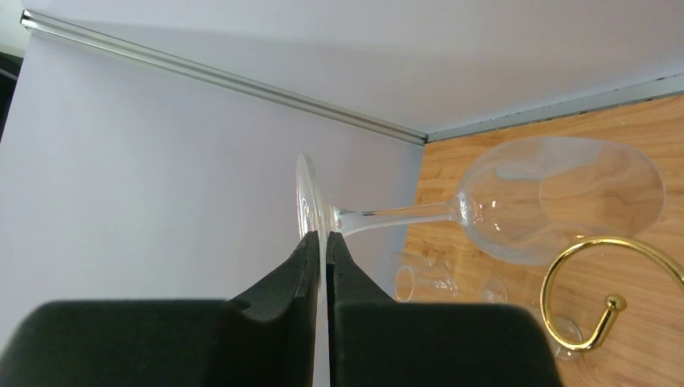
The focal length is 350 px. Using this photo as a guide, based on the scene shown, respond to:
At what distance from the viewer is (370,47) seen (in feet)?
1.749

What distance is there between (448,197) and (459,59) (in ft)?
1.175

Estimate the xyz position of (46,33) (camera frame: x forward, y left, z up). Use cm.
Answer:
(72.0, 61.2, 33.1)

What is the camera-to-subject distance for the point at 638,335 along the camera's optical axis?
390 millimetres

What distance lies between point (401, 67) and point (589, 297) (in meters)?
0.431

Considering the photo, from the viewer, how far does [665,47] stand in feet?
1.244

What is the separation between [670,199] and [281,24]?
552mm

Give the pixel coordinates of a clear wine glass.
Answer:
(556, 197)

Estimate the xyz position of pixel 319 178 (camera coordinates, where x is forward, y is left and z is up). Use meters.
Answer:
(0.911, 0.050, 0.034)

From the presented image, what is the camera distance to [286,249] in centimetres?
89.2

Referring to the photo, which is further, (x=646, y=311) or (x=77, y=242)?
(x=77, y=242)

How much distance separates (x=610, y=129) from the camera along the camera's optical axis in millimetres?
471

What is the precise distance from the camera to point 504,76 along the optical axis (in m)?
0.525

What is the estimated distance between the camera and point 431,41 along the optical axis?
18.70 inches

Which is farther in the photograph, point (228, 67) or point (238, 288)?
point (238, 288)

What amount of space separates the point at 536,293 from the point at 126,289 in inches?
32.76

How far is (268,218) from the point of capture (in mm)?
875

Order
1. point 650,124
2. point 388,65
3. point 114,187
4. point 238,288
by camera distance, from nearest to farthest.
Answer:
point 650,124 < point 388,65 < point 114,187 < point 238,288
